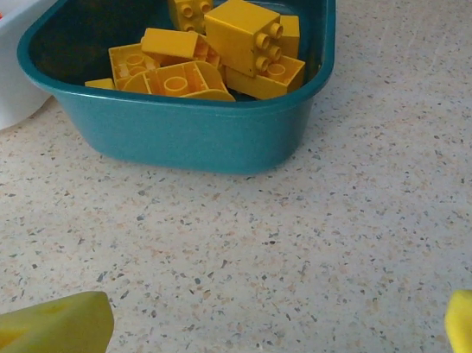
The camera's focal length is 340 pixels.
Find the distance between the white tray at <12, 93> and the camera. Report lengths in inches. -> 8.1 inches
Please report the left/right offset of the white tray at <12, 93> from the gripper. Report lengths in inches. -> Left: 6.4 inches
Needed: the hand-frame displacement taking the fingertips to the dark teal tray at <194, 136>. Report lengths in inches. -> Left: 1.6 inches, up: 0.7 inches and forward: 3.7 inches
